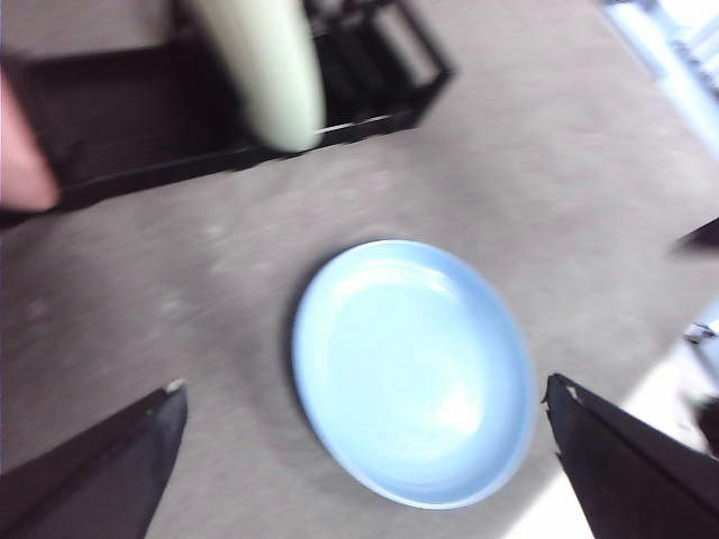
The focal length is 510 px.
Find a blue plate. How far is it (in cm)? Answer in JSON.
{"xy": [416, 376], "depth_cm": 39.7}
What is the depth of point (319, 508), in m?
0.333
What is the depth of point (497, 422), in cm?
40.4
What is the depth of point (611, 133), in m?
0.693
